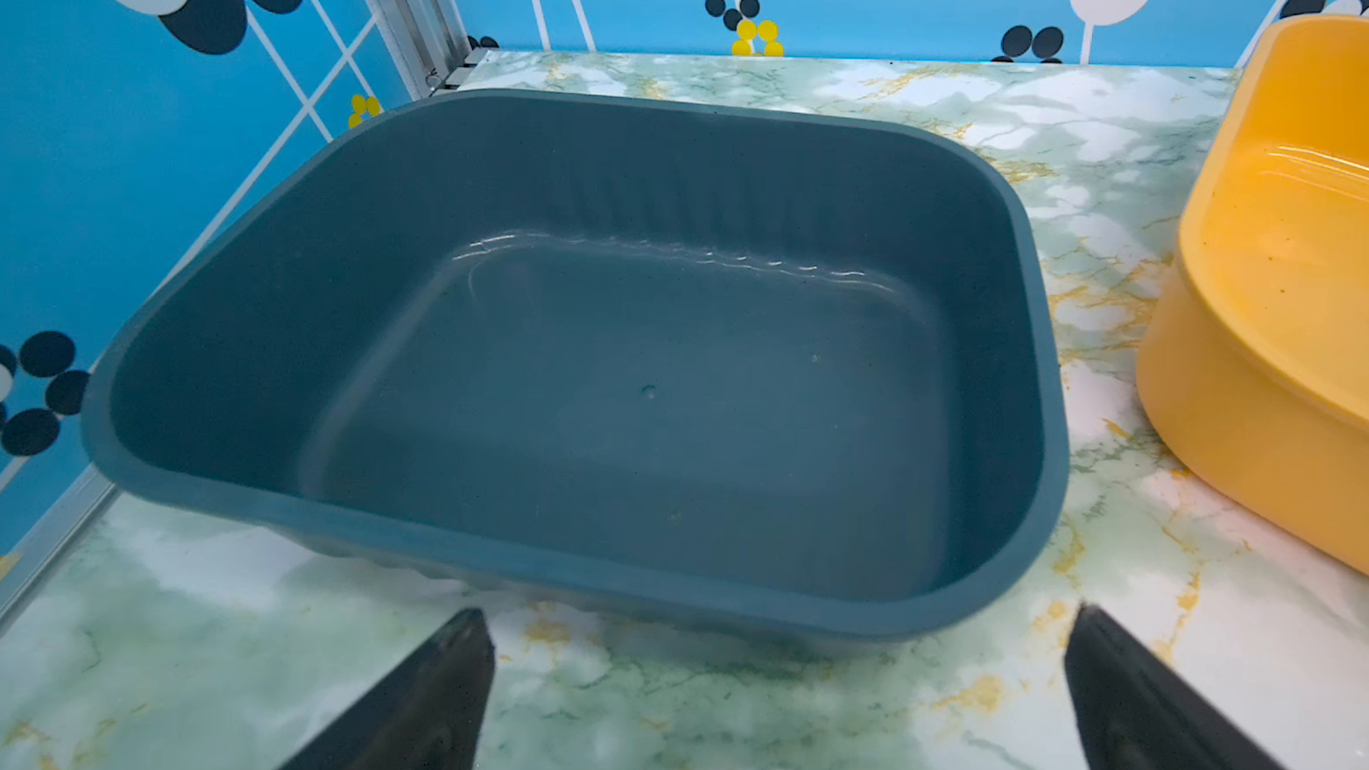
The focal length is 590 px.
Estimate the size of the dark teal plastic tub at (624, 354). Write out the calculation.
True size ≈ 24.3 cm
Edges: (166, 286), (1062, 410)
Size in pixels = √((1062 − 166)² + (410 − 286)²) = 905 px
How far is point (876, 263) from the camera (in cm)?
24.6
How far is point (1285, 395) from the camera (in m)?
0.151
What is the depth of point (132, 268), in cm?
26.9
